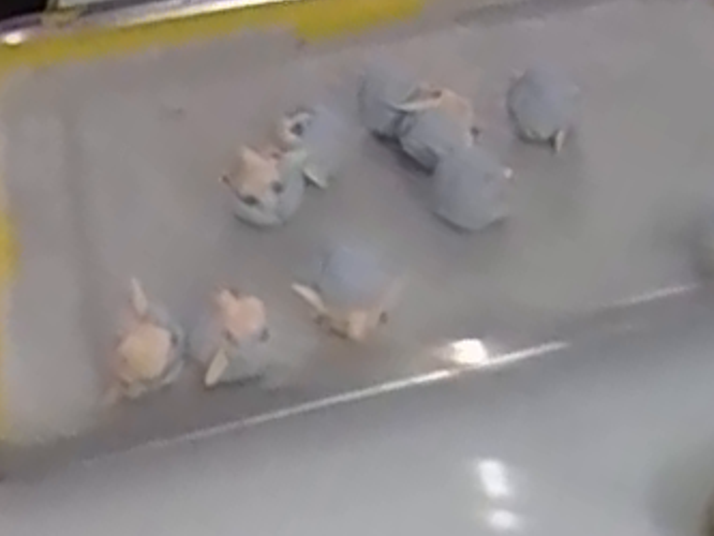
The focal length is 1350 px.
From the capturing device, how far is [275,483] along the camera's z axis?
1.272 ft

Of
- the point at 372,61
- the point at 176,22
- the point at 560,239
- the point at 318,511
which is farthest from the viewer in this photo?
the point at 176,22

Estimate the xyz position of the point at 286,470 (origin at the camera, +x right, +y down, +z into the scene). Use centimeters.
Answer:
(-2.0, 5.7, 38.7)

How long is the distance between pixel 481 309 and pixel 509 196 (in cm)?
5.3

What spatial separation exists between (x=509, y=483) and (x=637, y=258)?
10.7 cm

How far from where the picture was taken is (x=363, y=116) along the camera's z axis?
0.50 m

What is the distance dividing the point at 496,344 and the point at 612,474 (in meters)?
0.06

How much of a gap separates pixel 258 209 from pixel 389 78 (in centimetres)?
8.0

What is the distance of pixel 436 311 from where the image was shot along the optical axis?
430mm

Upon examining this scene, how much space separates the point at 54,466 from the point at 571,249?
0.18 m

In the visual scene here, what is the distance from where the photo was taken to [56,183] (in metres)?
0.52

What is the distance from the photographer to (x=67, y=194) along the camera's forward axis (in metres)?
0.51

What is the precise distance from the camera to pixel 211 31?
0.57 m

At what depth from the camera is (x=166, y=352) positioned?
40.9 cm

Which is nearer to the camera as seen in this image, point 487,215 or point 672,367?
point 672,367

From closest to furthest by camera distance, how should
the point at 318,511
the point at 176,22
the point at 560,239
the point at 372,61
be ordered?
the point at 318,511
the point at 560,239
the point at 372,61
the point at 176,22

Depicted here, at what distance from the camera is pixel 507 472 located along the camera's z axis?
37.8 centimetres

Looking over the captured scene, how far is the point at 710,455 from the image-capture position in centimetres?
37.7

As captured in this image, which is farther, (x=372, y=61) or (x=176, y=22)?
(x=176, y=22)

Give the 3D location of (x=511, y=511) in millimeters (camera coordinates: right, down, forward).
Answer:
(42, 66, 376)

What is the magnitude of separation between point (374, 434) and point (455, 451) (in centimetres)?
2.3

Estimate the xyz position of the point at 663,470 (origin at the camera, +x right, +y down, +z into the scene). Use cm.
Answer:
(8.4, 5.5, 37.4)
